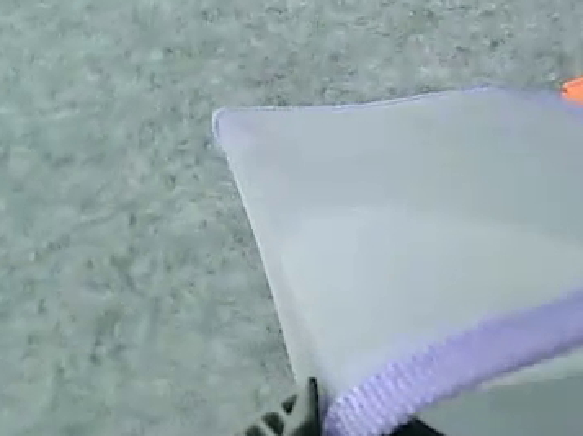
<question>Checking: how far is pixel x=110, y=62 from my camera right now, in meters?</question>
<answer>0.351 m, roughly.</answer>
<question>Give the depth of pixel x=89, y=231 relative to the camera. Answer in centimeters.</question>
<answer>Roughly 31.4 cm from the viewpoint.</answer>
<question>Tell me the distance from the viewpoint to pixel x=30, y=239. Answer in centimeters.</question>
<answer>31.7 cm.</answer>
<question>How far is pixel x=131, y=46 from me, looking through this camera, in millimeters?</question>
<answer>It's roughly 353 mm from the lens.</answer>
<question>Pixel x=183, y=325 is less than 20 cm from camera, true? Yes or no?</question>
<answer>No</answer>
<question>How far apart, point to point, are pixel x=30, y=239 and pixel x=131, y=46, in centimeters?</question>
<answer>That's roughly 9.9 cm.</answer>
